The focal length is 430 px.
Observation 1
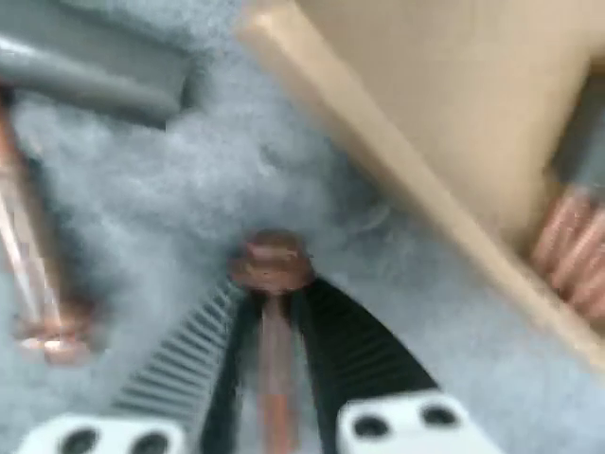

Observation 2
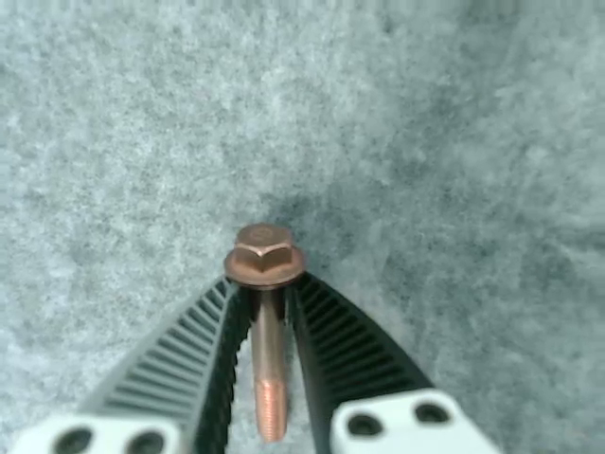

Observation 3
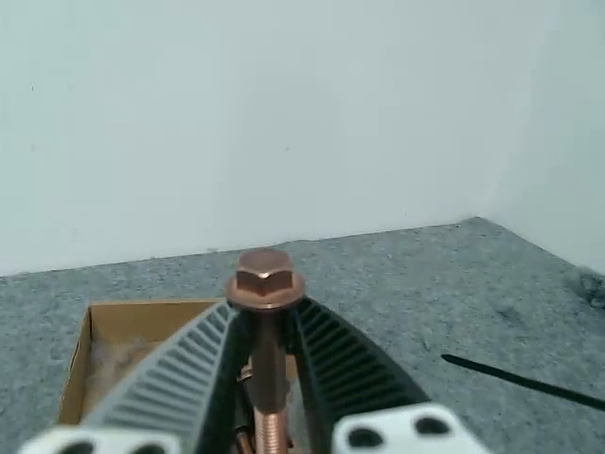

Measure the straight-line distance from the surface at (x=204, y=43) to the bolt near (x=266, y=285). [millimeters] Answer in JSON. {"answer_mm": 405}
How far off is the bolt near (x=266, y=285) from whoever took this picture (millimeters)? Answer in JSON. {"answer_mm": 107}
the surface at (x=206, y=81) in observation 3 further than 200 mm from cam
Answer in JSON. {"answer": true}
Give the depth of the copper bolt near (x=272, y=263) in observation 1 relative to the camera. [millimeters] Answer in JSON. {"answer_mm": 109}
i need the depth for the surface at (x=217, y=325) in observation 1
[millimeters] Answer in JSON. {"answer_mm": 99}
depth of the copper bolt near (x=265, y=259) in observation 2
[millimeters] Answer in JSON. {"answer_mm": 108}
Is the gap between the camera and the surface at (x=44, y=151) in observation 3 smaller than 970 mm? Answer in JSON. {"answer": true}
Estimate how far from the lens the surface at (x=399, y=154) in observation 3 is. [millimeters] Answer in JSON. {"answer_mm": 647}
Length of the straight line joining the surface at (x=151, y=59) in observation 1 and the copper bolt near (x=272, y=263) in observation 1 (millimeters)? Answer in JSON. {"answer_mm": 55}
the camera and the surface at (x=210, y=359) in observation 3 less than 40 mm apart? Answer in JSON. {"answer": false}
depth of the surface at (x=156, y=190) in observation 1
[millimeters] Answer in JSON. {"answer_mm": 110}
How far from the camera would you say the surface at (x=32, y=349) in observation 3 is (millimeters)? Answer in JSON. {"answer_mm": 354}
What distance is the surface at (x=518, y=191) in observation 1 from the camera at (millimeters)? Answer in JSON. {"answer_mm": 134}
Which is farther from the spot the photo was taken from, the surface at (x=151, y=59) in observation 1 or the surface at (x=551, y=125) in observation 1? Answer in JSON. {"answer": "surface at (x=551, y=125) in observation 1"}
